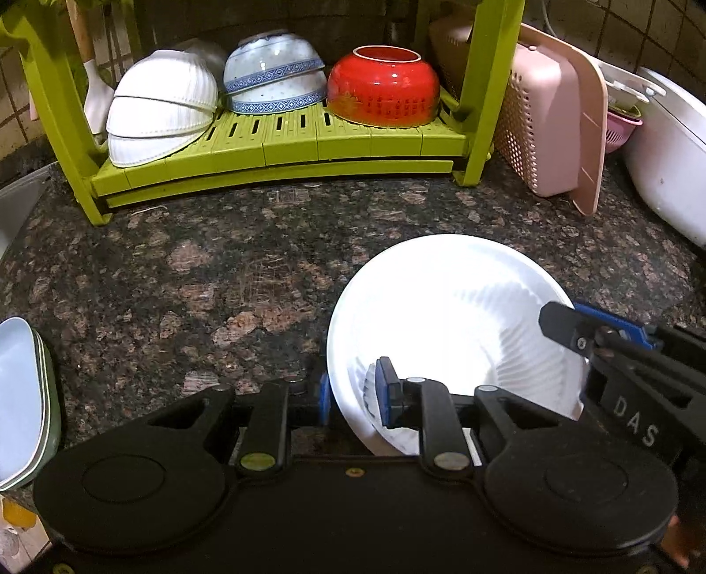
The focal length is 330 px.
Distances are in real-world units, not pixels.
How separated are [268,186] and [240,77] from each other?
128mm

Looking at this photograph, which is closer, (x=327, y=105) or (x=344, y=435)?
(x=344, y=435)

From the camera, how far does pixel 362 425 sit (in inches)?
4.65

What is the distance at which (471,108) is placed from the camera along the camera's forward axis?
0.865ft

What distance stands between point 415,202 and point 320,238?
100 millimetres

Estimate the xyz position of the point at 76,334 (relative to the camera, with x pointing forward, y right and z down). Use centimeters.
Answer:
(20.2, -23.8, 4.0)

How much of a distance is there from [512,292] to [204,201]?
0.285m

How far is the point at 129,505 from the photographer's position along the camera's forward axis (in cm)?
3.8

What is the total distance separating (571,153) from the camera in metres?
0.260

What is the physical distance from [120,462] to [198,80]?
31.8 centimetres

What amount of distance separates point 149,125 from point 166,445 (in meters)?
0.287

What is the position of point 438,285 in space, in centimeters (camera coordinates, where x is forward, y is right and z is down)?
(17.9, 4.5, -0.1)

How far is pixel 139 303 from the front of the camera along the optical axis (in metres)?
0.224

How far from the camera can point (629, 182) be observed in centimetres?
38.6

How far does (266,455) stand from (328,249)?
8.34 inches

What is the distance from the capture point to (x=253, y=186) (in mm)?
311

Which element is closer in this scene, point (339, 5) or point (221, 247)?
point (221, 247)

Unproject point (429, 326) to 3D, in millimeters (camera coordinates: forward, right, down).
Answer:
(187, 42, 23)

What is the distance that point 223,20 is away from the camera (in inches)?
13.66

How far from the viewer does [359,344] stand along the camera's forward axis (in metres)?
0.154

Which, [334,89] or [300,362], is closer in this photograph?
[300,362]

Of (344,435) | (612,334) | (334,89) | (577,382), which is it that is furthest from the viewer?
(334,89)

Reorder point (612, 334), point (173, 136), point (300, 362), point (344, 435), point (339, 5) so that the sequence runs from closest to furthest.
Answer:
point (612, 334) < point (344, 435) < point (300, 362) < point (173, 136) < point (339, 5)
